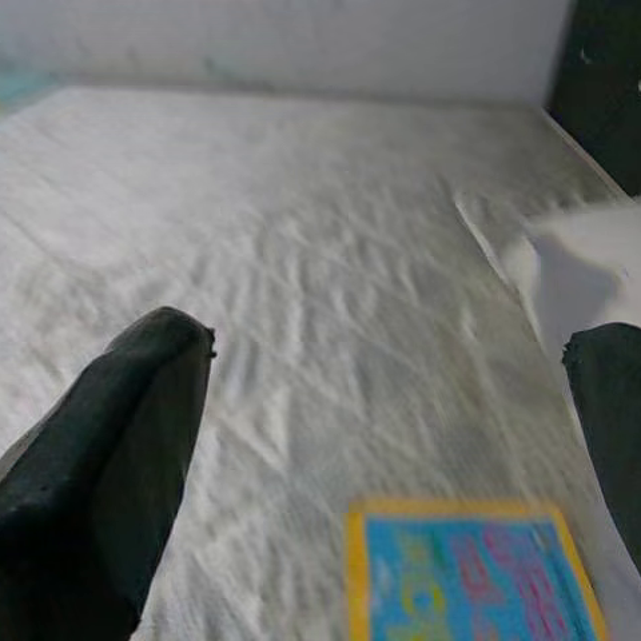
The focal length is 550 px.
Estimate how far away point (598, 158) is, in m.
1.094
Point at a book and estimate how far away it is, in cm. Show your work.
Position in the image: (470, 586)
Opposite edges: (347, 570), (584, 570)
Size in the image = 584 - 347 = 237 px
Actual size ≈ 18.6 cm
Depth = focal length × actual size / size in the image = 550 × 18.6 / 237 = 43.2 cm
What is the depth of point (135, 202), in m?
0.854
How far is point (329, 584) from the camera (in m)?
0.402
